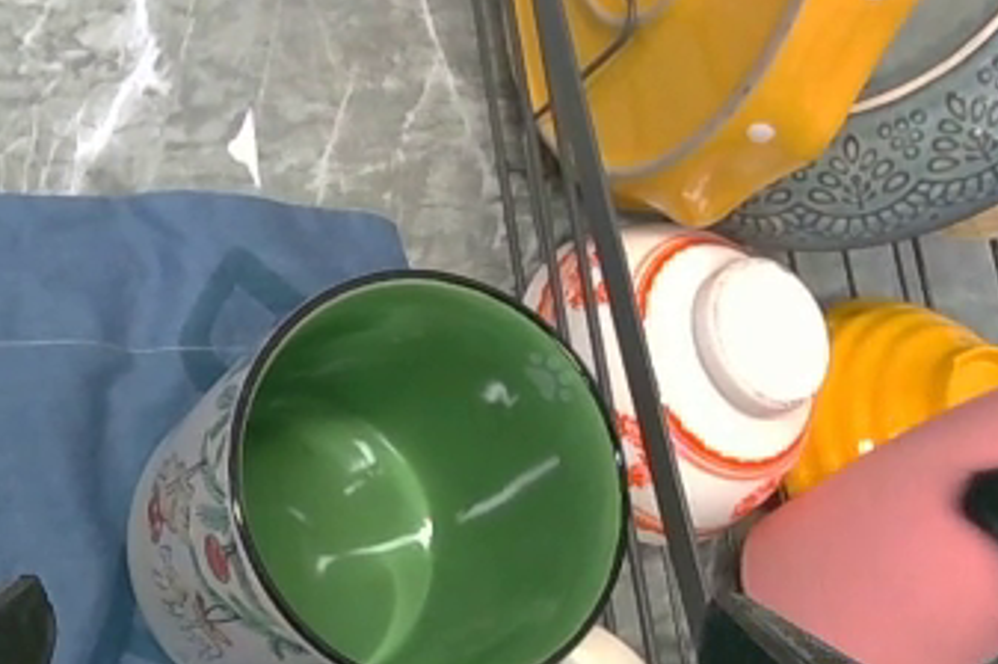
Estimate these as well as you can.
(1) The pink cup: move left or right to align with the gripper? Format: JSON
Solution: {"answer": "left"}
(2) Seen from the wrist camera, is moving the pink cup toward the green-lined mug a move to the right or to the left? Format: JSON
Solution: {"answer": "left"}
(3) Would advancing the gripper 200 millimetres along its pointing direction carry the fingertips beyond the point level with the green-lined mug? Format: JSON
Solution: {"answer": true}
